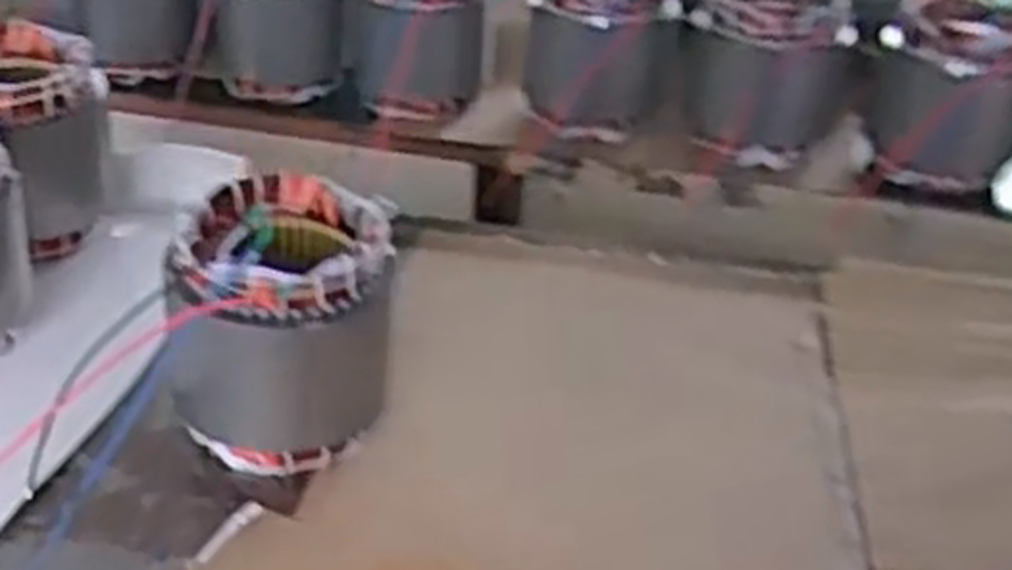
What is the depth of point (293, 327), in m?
0.840
